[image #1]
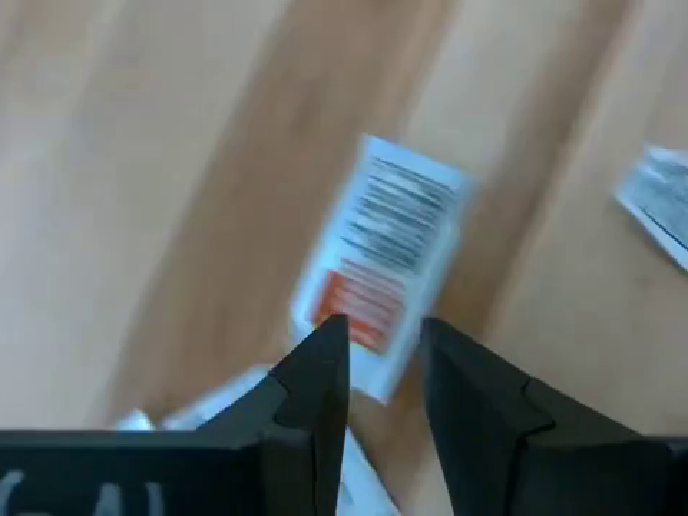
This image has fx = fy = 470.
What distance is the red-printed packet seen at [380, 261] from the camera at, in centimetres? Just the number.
12.2

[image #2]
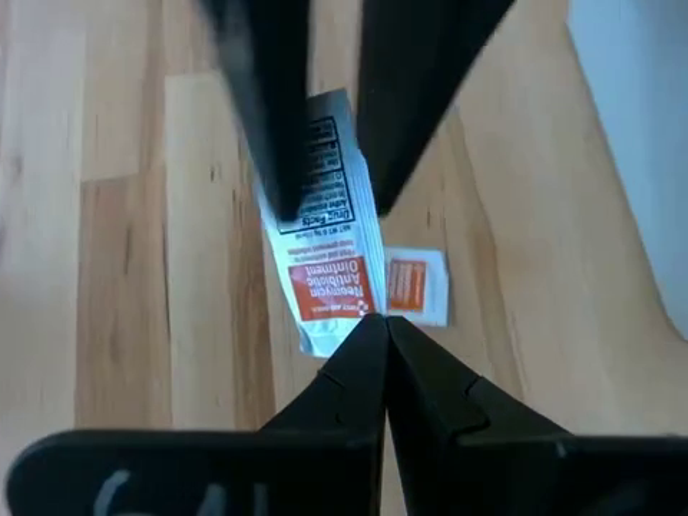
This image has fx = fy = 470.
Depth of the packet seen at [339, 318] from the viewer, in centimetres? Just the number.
11.5

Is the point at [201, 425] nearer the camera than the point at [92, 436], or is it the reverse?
point at [92, 436]

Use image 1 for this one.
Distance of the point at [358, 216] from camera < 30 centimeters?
Yes

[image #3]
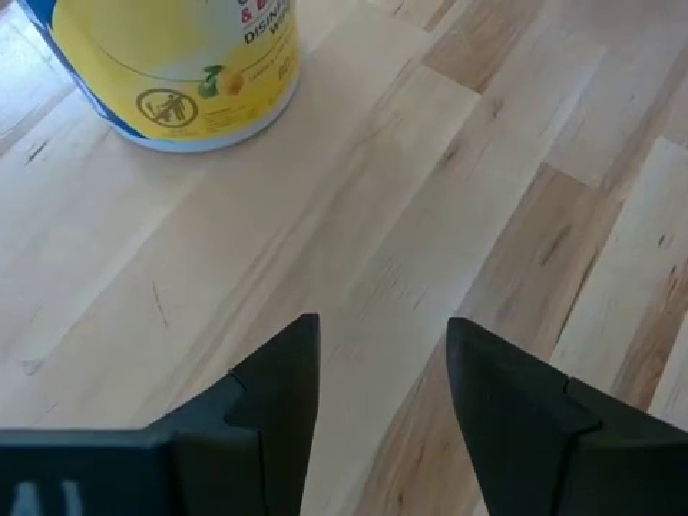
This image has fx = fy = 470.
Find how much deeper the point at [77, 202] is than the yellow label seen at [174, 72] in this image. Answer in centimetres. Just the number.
4.4

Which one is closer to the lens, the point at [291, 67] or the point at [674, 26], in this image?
point at [291, 67]

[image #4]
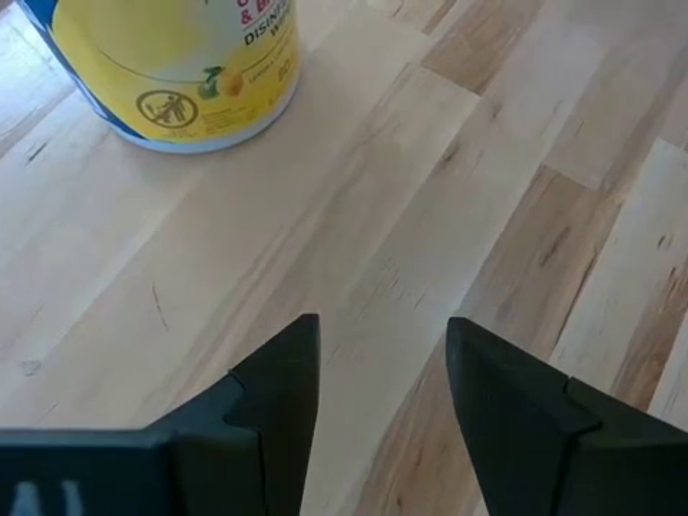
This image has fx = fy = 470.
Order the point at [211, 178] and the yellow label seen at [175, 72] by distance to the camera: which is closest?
yellow label seen at [175, 72]

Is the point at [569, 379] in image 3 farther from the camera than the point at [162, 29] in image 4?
No

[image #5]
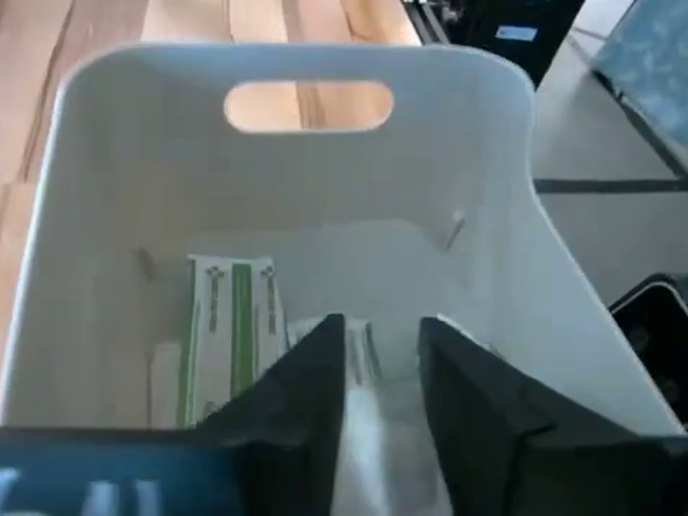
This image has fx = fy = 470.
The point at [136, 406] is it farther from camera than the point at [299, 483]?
Yes

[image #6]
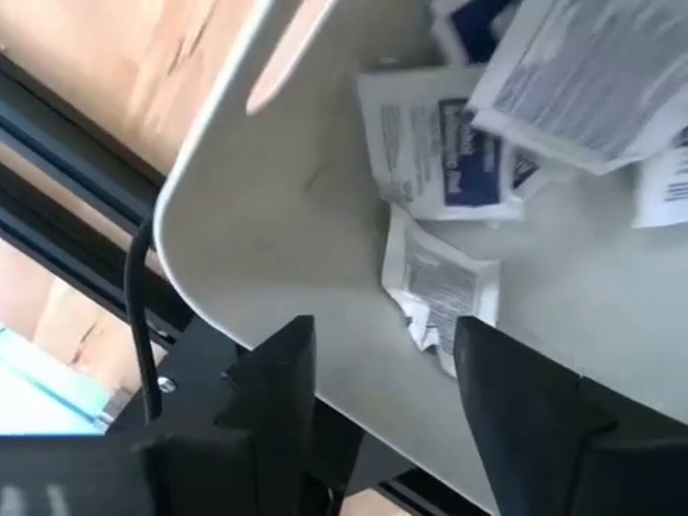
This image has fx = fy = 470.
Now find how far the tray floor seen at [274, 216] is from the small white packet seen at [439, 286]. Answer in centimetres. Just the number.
6.1

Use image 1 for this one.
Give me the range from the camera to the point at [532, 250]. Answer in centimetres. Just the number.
12.0

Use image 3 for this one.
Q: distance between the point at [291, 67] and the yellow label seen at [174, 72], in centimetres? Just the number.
6.4

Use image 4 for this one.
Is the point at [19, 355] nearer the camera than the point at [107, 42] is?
No

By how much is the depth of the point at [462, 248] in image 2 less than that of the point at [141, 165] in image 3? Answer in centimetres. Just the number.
3.0

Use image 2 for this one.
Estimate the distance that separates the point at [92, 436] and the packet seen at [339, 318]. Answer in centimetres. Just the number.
8.2

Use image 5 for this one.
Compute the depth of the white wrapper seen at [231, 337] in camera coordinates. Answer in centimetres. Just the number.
16.0

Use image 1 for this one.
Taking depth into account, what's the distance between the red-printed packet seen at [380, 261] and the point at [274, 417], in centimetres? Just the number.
6.8

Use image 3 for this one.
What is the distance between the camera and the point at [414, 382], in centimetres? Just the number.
19.3

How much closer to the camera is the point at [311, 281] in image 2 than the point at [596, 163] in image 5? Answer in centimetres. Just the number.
145.6

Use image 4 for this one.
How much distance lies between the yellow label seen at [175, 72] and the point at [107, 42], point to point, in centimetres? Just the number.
2.4

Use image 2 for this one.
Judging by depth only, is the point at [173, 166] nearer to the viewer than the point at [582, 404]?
No

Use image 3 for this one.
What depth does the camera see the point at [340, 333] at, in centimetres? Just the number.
20.0

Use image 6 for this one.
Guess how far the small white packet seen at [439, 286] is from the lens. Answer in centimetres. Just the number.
15.7

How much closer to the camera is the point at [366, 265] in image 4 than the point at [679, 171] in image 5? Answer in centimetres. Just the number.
140.7

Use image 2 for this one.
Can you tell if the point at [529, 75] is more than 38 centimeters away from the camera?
No

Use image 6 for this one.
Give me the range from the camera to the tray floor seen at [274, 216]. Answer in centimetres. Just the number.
13.3

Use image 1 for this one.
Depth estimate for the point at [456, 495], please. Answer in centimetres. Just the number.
8.1

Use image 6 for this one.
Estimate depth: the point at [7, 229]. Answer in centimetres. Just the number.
21.4

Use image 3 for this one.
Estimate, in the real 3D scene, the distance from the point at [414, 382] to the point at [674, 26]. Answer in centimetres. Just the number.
25.7

